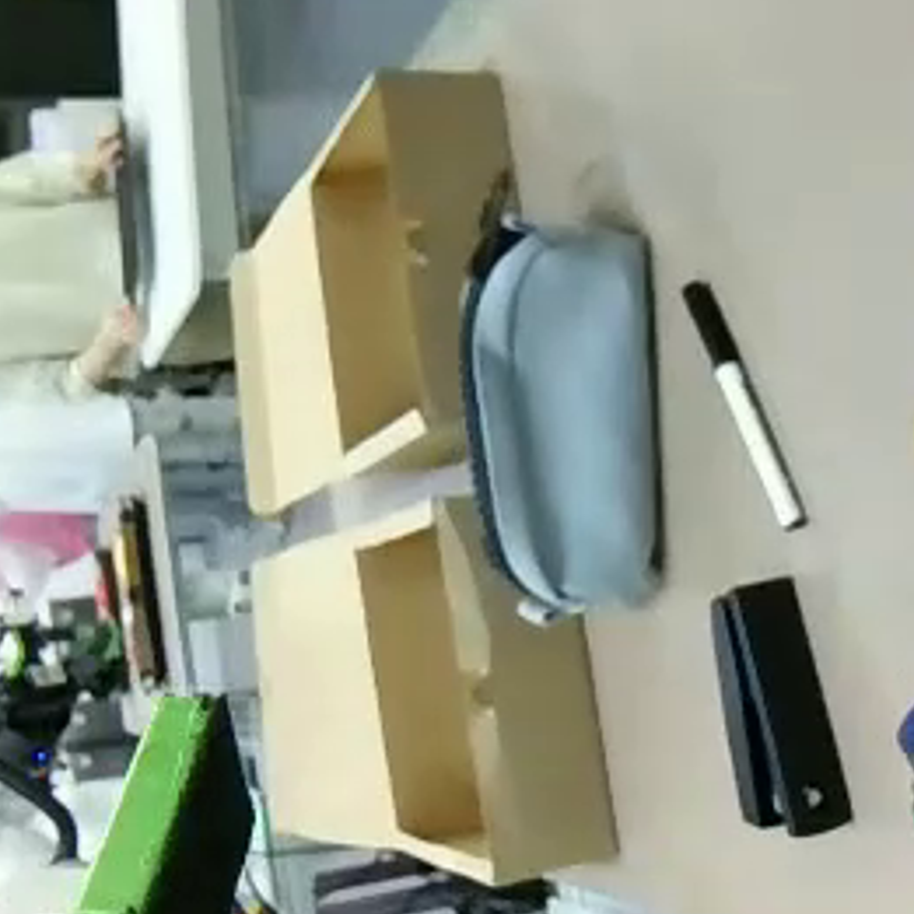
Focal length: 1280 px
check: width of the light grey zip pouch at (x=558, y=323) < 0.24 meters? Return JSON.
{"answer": true}
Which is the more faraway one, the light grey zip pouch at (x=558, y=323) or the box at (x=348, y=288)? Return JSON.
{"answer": "box"}
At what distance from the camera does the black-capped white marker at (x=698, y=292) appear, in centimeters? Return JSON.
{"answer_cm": 62.9}
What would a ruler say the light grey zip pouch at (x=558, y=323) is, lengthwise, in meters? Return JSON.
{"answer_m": 0.206}
